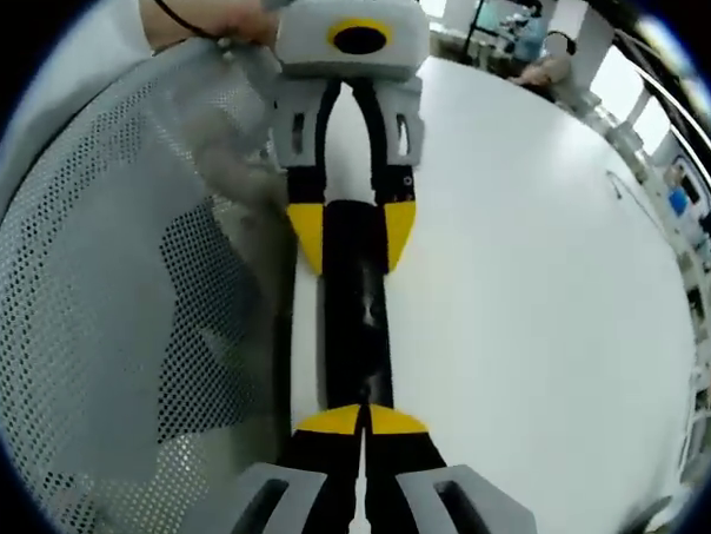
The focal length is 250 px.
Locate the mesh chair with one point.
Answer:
[112,311]

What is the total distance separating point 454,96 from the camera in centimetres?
34.0

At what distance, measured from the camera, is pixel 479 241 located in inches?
7.51

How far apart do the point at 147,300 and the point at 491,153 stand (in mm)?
361

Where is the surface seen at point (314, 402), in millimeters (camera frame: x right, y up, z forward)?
(-24, -78, 127)

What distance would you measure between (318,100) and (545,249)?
0.774ft

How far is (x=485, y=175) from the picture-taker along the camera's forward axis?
9.22 inches

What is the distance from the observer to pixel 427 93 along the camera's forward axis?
12.91 inches

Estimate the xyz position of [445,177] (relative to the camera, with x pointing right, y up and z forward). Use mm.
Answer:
(88, 89, 224)

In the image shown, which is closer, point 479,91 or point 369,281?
point 369,281

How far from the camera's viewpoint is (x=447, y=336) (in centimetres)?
15.3

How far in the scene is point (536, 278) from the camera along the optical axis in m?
0.179

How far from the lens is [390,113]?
12.6cm

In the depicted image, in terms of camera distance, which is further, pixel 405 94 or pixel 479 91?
pixel 479 91

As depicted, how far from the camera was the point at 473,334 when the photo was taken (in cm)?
15.5

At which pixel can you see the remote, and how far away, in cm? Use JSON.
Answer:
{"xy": [357, 324], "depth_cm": 14.1}

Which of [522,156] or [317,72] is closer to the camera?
[317,72]

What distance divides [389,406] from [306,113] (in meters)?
0.175

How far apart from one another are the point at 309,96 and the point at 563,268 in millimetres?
265
